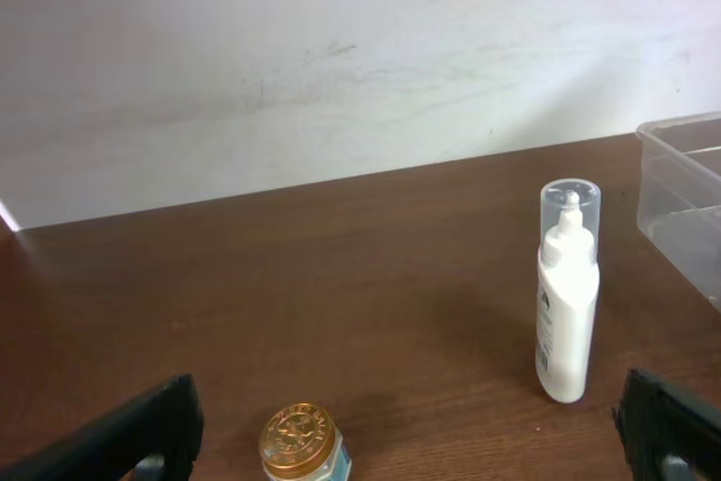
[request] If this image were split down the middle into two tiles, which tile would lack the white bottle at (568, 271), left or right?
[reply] Left
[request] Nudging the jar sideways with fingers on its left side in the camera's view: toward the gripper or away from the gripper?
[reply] Toward the gripper
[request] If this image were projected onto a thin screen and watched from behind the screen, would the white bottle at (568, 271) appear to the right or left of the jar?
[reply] Left
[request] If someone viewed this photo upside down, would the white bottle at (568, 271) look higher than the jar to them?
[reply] No
